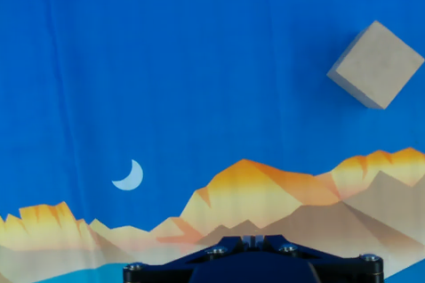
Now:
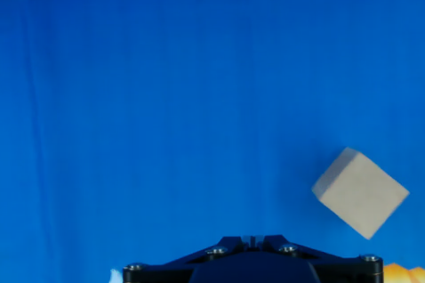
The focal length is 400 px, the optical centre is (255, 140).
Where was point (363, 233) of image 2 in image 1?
[378, 102]
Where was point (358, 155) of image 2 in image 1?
[373, 23]
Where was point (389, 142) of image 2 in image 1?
[404, 25]
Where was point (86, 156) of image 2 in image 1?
[103, 48]
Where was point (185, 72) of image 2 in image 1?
out of view
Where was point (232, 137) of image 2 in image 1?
[246, 25]
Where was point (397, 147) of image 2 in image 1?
[412, 29]
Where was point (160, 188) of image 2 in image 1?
[176, 79]
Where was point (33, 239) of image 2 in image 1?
[54, 133]
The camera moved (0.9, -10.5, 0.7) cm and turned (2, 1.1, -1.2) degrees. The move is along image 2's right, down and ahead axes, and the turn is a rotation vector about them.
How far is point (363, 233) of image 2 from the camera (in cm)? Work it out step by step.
Match in image 1: (378, 102)
Lens distortion: small
With the camera's turn undone = (378, 102) rotated by (-2, -1.1, 1.2) degrees = (370, 119)
Shift in y = 119 - 233 = -114 px
Pixels from centre = 119 - 140 = -21 px
Depth = (focal length · move down - pixels from centre · move ahead) / shift = (400 · (-10.5) - (-21) · 0.7) / (-114) = (-4200 - (-14.7)) / (-114) = -4185.3 / (-114) = 36.7 cm
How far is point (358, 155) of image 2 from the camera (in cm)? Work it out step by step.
Match in image 1: (373, 23)
Lens distortion: small
With the camera's turn undone = (373, 23) rotated by (-2, -1.1, 1.2) degrees = (366, 41)
Shift in y = 41 - 155 = -114 px
Pixels from centre = 41 - 140 = -99 px
Depth = (focal length · move down - pixels from centre · move ahead) / shift = (400 · (-10.5) - (-99) · 0.7) / (-114) = (-4200 - (-69.3)) / (-114) = -4130.7 / (-114) = 36.2 cm
